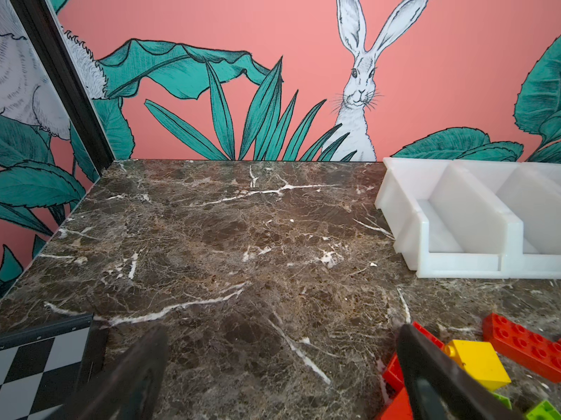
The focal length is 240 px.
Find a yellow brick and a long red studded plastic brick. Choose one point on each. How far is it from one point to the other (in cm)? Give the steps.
Yellow brick: pixel (474, 355), depth ≈ 23.1 cm
Long red studded plastic brick: pixel (521, 344), depth ≈ 25.0 cm
Difference across the image ≈ 6.6 cm
Depth difference = 25.0 - 23.1 = 1.9 cm
Total distance = √(difference across the image² + depth difference²) = √(6.6² + 1.9²) = 6.9 cm
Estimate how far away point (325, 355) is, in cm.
25.0
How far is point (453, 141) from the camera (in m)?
0.552
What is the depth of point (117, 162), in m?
0.480
